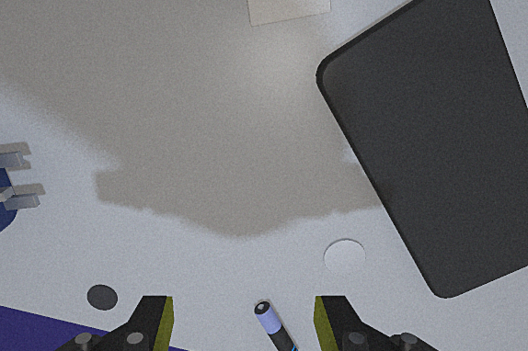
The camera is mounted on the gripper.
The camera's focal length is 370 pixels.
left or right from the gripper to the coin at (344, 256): Right
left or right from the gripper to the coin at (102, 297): Left
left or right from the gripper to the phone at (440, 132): Right
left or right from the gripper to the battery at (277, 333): Right
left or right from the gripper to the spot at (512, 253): Right
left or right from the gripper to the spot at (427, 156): Right
